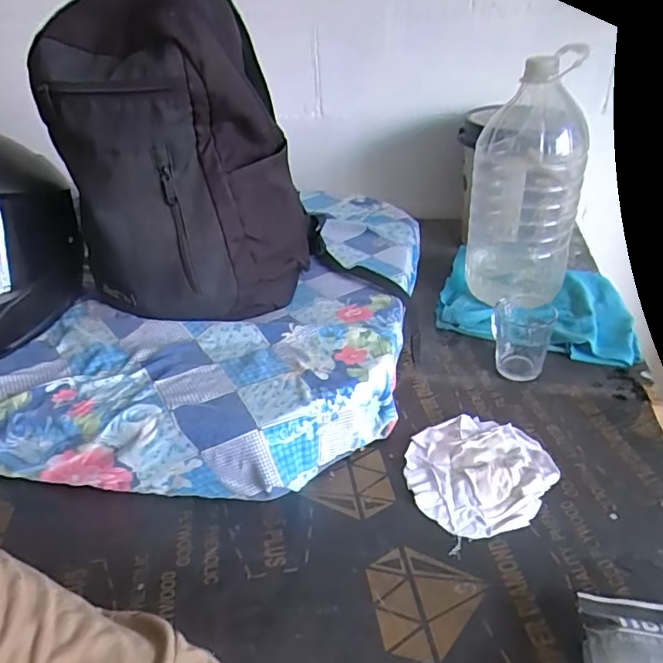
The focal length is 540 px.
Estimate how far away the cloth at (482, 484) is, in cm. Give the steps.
Endpoints: (403, 476), (560, 476)
Physical size ~ 18.9 cm
Size in pixels = 560 - 403 = 157 px
Distance from the camera = focal length * physical size / size in pixels = 540 * 18.9 / 157 = 65.0 cm
